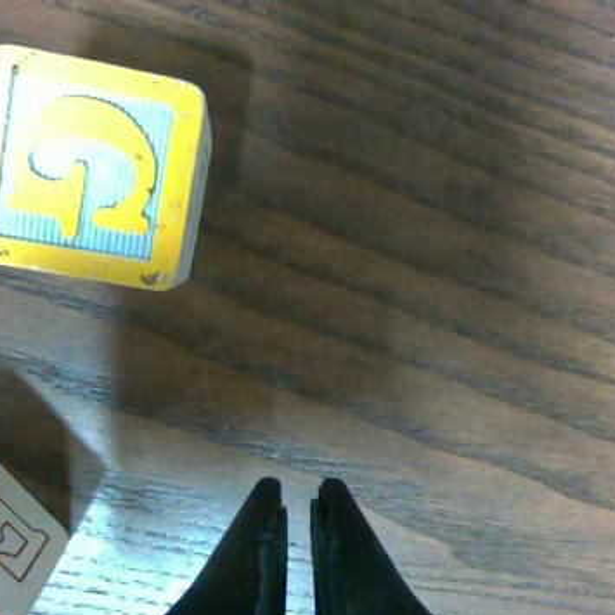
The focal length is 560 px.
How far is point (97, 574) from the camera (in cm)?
11.5
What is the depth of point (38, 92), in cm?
7.7
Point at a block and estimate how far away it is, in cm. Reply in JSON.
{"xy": [92, 129], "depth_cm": 7.8}
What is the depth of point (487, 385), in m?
0.121
